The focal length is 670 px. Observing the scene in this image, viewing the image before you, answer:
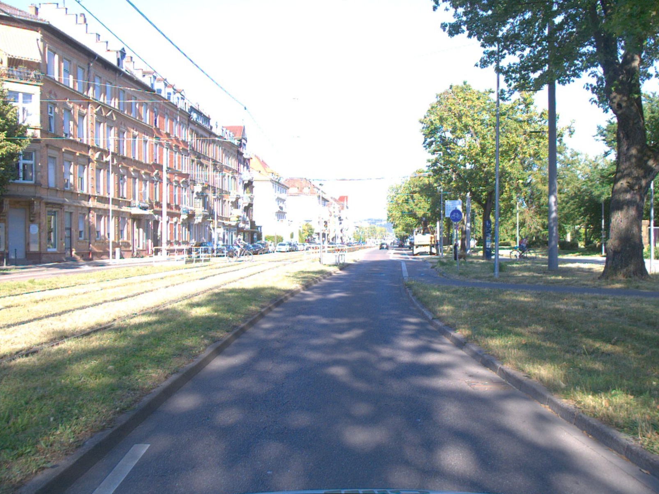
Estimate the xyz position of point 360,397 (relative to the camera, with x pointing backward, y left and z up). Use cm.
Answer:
(-686, -32, -148)

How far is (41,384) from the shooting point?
6.18 meters

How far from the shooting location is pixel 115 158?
58080mm

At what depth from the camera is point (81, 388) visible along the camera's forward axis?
609 cm

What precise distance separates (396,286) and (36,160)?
3194 centimetres

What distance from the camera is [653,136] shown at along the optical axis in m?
19.8

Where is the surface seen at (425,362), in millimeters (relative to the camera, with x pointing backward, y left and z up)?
(-8802, -1273, -1463)

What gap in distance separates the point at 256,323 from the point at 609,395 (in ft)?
25.5

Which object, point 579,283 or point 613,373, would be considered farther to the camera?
point 579,283

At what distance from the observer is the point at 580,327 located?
10.8 m

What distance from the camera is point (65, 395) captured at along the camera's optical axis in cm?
580

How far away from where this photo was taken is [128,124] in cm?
6176

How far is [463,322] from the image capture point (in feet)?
39.1

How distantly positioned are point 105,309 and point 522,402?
8.93 metres

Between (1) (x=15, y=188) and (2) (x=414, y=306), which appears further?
(1) (x=15, y=188)

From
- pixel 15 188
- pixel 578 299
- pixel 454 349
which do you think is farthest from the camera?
pixel 15 188

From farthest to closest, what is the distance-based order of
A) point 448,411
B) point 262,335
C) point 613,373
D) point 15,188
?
point 15,188
point 262,335
point 613,373
point 448,411

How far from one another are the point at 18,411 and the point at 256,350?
469 centimetres

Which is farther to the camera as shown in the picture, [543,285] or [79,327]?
[543,285]

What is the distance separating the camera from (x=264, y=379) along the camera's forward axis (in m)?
7.69

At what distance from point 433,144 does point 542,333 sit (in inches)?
2351

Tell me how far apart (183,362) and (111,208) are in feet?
172

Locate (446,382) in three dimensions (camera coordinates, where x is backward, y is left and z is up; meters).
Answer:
(-7.73, -1.36, -1.50)
